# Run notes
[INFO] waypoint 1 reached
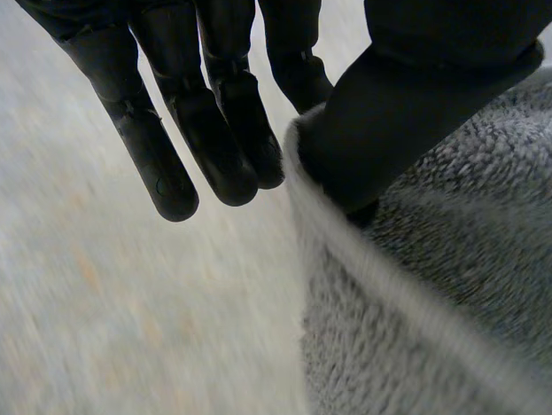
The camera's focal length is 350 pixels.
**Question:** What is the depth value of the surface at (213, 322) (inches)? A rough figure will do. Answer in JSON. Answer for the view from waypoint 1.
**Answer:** {"result_in": 24}

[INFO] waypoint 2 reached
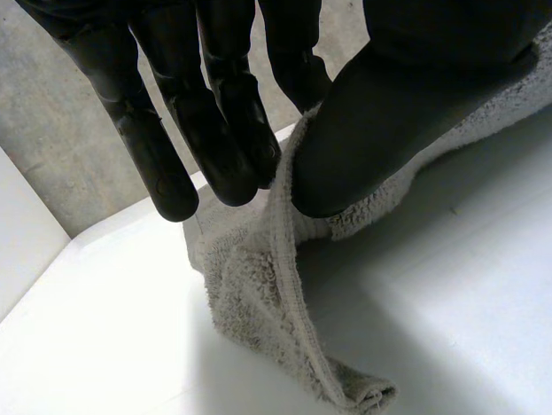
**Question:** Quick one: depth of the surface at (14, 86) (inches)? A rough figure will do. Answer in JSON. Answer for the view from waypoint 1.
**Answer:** {"result_in": 30}

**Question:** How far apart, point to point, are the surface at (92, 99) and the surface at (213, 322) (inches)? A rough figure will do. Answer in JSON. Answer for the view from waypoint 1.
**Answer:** {"result_in": 22}

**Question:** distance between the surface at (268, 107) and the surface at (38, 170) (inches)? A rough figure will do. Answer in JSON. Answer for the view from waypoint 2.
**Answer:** {"result_in": 17}

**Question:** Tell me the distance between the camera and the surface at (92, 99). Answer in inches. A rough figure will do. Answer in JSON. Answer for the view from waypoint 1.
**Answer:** {"result_in": 30}

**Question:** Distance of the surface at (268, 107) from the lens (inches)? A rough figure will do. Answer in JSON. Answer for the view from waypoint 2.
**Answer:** {"result_in": 26}

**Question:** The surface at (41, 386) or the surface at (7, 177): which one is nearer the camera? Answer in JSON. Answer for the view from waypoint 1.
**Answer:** {"result": "surface at (41, 386)"}

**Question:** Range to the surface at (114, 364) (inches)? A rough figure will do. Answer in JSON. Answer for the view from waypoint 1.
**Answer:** {"result_in": 23}

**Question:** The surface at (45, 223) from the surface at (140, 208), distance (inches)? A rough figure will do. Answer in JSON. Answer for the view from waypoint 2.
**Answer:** {"result_in": 6}

